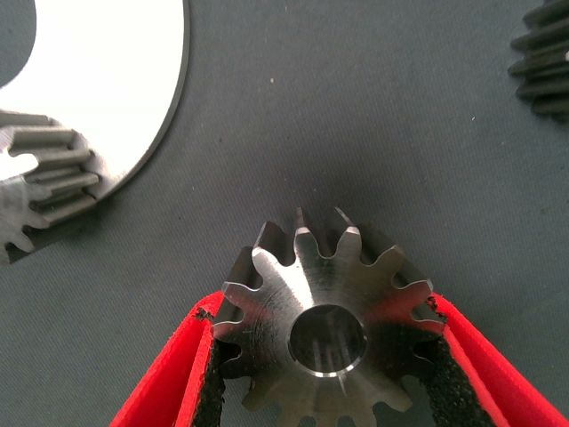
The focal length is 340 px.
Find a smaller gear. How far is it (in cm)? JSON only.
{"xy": [44, 181], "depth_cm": 9.7}
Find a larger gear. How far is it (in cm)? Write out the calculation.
Position in the image: (356, 342)
Opposite edges: (230, 273), (406, 374)
Span in pixels = √((406 − 230)² + (374 − 273)²) = 203 px
Actual span ≈ 4.4 cm
Depth = focal length × actual span / span in pixels = 340 × 4.4 / 203 = 7.4 cm
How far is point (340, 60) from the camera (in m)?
0.115
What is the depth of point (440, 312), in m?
0.077
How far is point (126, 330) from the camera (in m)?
0.131
